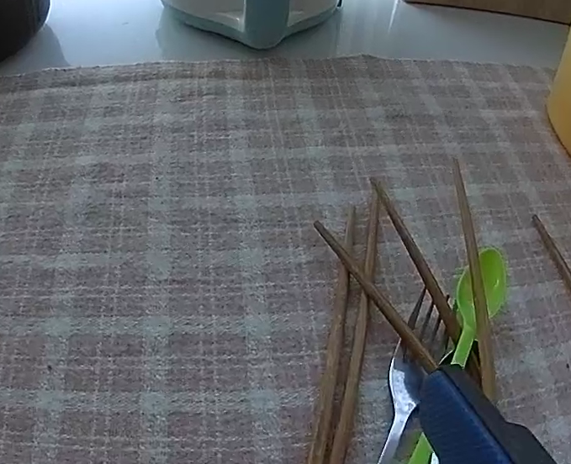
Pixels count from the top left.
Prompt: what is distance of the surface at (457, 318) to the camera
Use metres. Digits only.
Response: 0.240

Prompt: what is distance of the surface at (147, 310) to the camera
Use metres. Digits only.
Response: 0.246

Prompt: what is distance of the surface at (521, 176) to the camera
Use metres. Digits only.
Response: 0.335

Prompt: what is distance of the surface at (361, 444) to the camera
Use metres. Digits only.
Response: 0.216

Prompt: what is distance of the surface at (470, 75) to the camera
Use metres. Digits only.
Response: 0.410

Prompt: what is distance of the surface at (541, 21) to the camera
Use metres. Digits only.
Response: 0.522

